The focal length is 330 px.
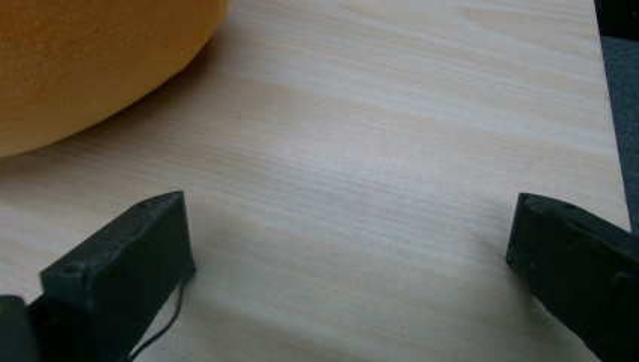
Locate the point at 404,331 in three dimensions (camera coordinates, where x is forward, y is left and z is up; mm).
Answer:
(88, -23, -41)

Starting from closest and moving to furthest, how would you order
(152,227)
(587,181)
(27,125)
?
(152,227)
(27,125)
(587,181)

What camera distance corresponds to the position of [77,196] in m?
0.107

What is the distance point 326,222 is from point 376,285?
0.024 m

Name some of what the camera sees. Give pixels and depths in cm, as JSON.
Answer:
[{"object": "orange plush toy", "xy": [83, 61], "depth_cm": 8.5}]

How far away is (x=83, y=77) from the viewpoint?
0.088 meters

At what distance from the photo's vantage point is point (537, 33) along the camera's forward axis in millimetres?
142

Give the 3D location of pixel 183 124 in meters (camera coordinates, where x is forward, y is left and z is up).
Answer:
(0.120, 0.050, 0.021)

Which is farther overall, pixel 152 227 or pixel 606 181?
pixel 606 181

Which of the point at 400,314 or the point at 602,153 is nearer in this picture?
the point at 400,314

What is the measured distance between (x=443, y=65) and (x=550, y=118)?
0.044 metres

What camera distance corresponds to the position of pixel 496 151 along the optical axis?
0.375ft

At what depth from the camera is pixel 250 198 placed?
0.349 feet

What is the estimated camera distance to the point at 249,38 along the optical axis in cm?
14.1

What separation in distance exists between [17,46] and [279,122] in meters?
0.072

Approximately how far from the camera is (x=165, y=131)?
0.389ft

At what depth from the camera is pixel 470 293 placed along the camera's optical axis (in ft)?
0.304
